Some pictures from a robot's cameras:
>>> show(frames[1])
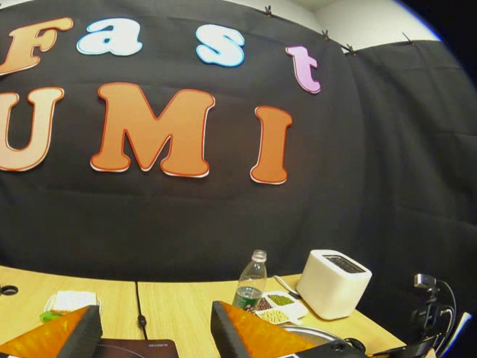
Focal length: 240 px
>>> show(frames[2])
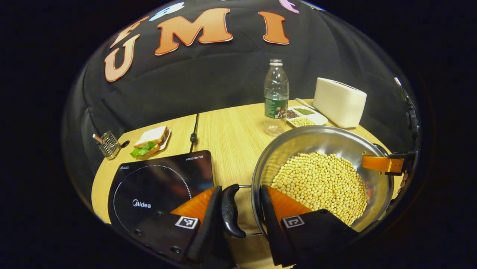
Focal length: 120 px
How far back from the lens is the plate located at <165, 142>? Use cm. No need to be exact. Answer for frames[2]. 35
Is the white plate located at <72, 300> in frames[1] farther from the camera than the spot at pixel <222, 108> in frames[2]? No
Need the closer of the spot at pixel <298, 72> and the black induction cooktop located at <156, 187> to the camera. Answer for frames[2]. black induction cooktop located at <156, 187>
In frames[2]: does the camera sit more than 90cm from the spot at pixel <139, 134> No
